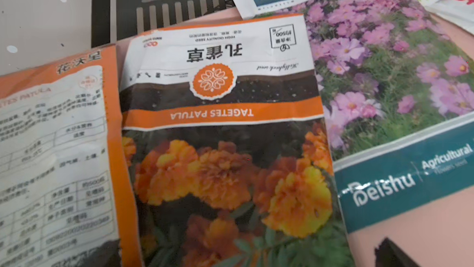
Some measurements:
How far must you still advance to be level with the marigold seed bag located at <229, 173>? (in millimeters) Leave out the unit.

29

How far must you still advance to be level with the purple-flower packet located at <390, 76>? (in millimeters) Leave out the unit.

69

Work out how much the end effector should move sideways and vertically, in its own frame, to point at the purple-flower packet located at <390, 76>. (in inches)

2.9 to the right / 1.2 up

